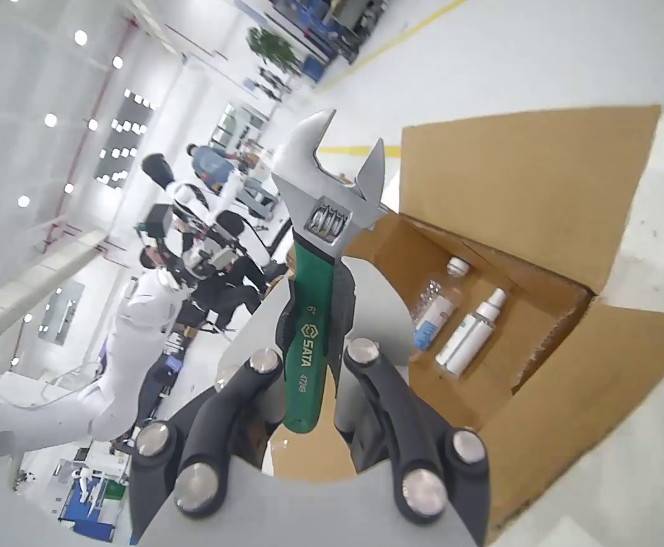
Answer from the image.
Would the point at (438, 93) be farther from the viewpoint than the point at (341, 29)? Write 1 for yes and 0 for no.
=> 0
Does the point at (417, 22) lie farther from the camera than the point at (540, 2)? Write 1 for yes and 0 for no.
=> 1
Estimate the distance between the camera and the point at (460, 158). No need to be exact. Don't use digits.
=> Thirty-one centimetres
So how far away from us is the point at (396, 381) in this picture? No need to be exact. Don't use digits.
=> Eight centimetres
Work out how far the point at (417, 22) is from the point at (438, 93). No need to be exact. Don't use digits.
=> One hundred fifty-three centimetres
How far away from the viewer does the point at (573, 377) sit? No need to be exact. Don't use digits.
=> Nineteen centimetres
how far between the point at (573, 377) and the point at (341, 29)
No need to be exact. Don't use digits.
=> Five hundred forty-two centimetres
